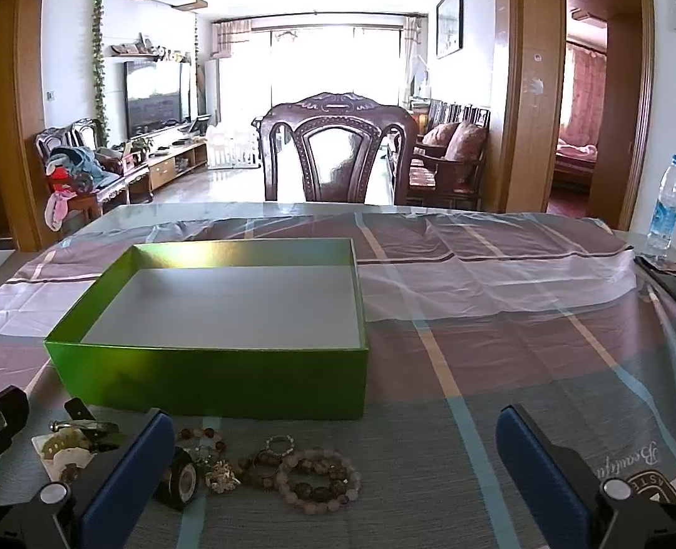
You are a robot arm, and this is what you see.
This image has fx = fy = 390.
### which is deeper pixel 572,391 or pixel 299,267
pixel 299,267

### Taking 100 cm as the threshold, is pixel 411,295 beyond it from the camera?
No

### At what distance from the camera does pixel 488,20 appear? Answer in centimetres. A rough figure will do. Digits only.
237

